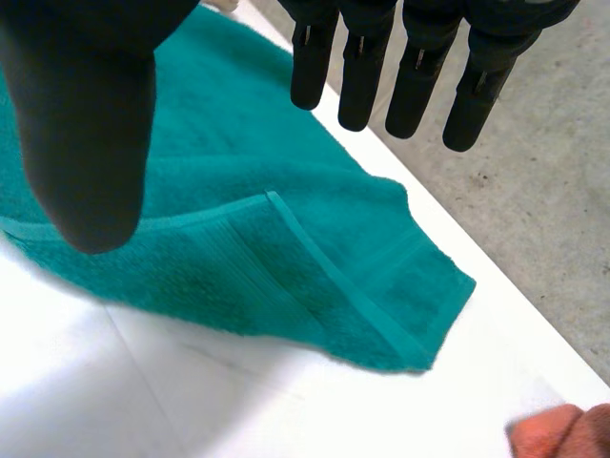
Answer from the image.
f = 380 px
Could you tell me how far apart pixel (386, 92) and pixel (448, 97) really are in millimetres?
Answer: 105 millimetres
Let me know the depth of pixel (386, 92). Report lengths in millimetres.
Answer: 635 millimetres
Is pixel (548, 52) or is pixel (448, 97) the farther one from the camera?
Answer: Pixel (448, 97)
Length of the straight line joining pixel (573, 224) and pixel (548, 52) in millimetres?
Answer: 232 millimetres
Is pixel (410, 238) in excess of 900 millimetres from the lens?
Answer: Nope
